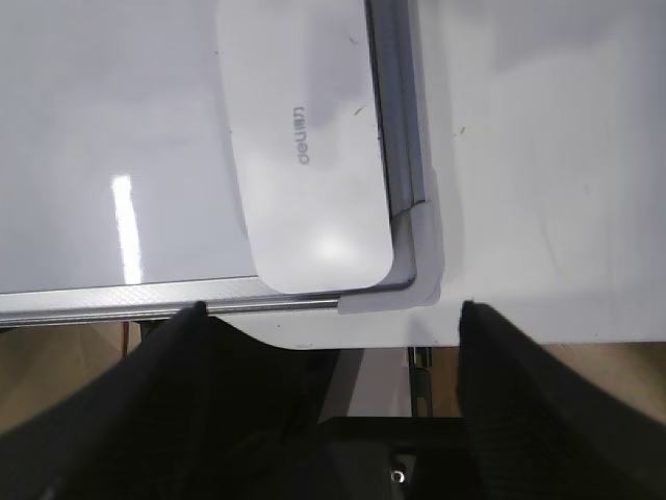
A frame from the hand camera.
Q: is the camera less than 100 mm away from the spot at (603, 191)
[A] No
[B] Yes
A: A
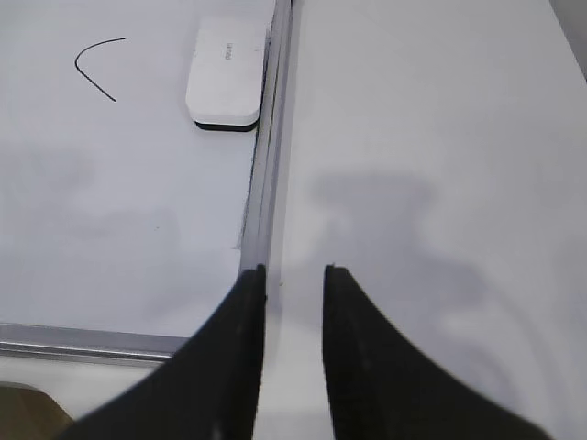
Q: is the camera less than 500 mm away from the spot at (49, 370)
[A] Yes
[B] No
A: A
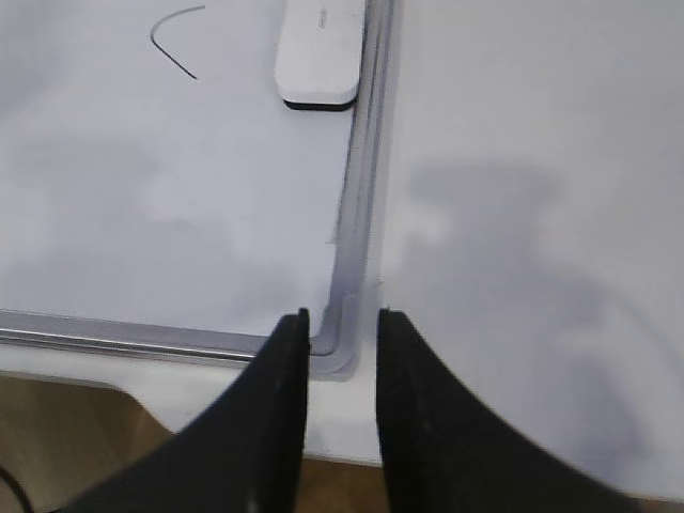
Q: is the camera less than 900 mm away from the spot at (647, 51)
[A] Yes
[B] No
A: A
